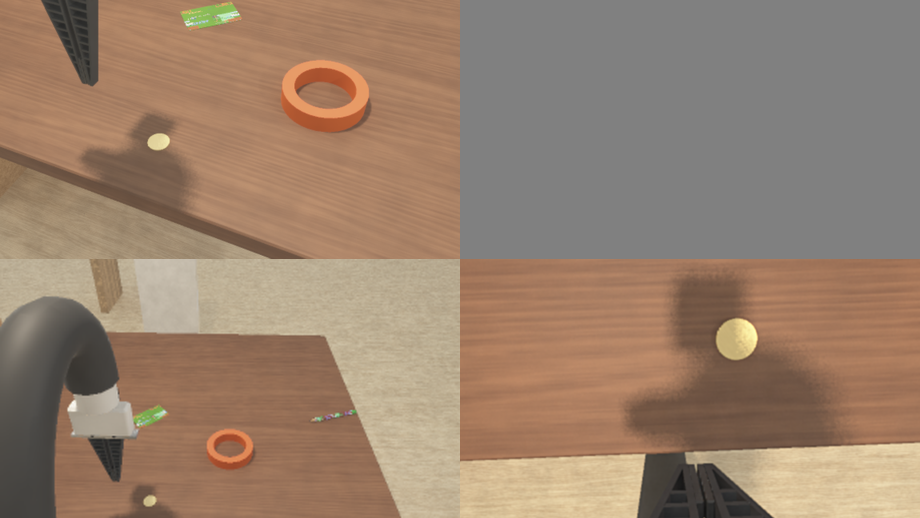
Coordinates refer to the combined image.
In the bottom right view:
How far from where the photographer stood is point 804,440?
0.254 m

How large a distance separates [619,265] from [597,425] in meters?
0.103

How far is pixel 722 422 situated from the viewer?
248 millimetres

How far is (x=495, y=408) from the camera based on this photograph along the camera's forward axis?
23.5 centimetres

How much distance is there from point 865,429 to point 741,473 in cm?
77.9

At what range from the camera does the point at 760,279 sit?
9.15 inches

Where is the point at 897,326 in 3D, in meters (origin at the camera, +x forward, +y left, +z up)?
(0.244, -0.131, 0.039)

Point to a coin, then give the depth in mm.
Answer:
(736, 338), 236 mm

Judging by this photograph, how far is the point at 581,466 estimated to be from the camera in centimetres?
97.3

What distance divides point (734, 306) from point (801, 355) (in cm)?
5.4

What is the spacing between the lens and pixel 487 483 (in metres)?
0.963

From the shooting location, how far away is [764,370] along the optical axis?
9.57 inches

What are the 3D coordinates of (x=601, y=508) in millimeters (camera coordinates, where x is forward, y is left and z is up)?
(999, 244, -330)

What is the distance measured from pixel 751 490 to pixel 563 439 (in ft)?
2.797

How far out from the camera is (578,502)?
99.2 cm
